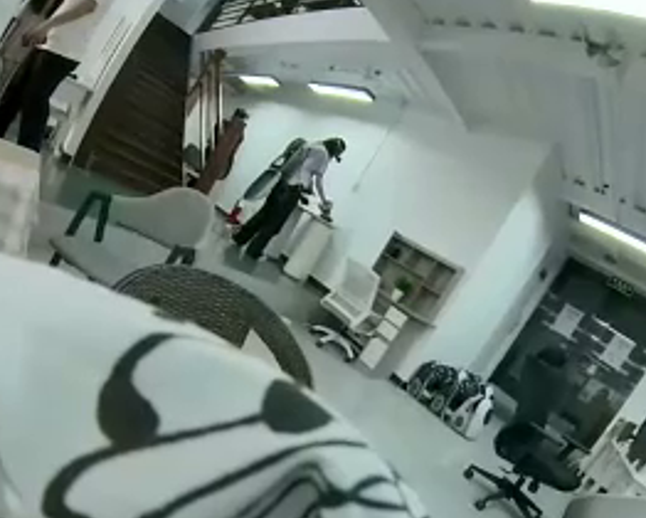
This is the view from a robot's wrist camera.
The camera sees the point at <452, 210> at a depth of 3549mm.
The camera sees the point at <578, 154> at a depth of 3062mm.
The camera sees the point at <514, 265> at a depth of 3671mm.
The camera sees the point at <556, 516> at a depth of 2012mm.
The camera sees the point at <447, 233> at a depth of 3490mm.
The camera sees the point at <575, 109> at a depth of 2579mm.
